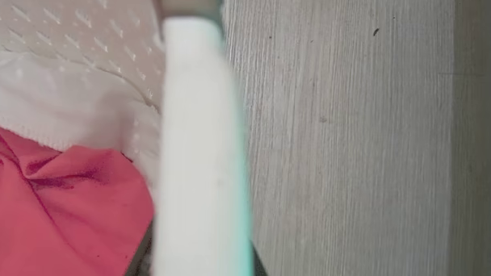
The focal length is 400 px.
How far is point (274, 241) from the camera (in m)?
0.35
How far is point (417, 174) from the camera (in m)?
0.35
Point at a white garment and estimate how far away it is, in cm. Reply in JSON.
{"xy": [60, 102], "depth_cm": 17.5}
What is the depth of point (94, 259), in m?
0.17
